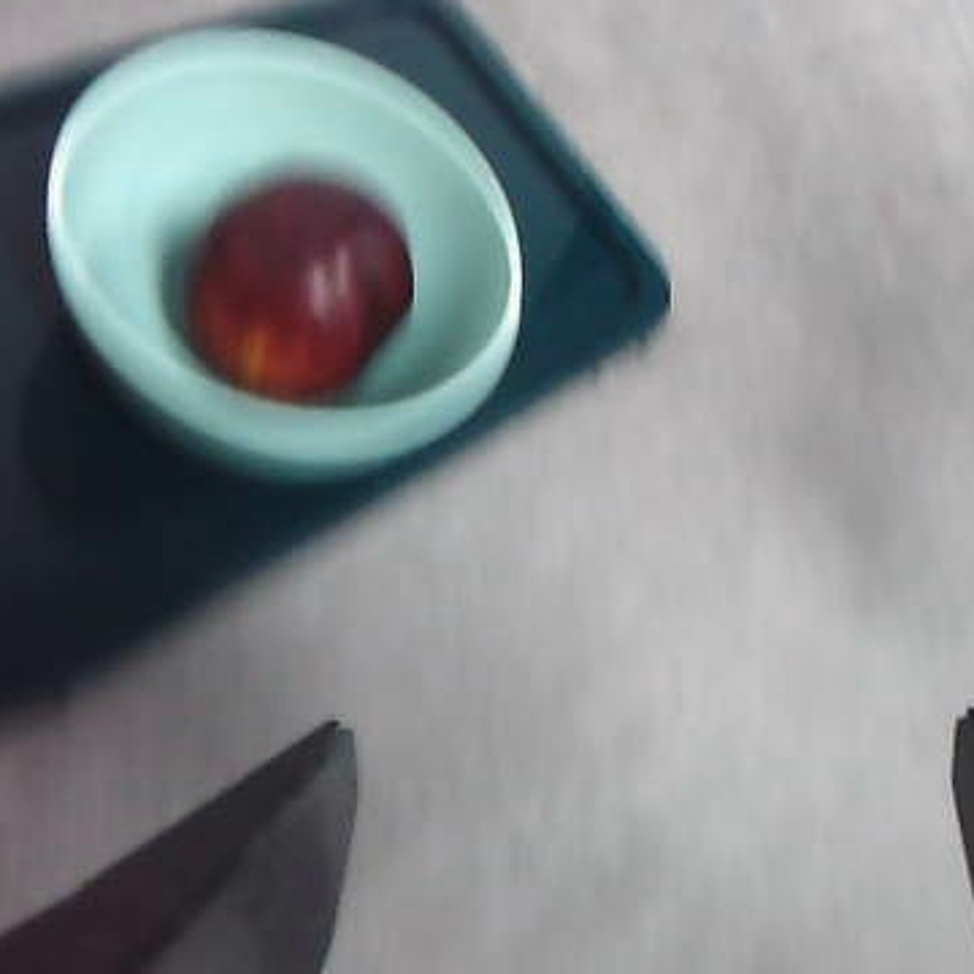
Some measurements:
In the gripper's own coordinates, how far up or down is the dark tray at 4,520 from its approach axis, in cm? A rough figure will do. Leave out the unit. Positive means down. 5
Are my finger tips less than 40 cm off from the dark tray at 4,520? Yes
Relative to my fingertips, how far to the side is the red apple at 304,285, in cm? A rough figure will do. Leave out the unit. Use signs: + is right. -10
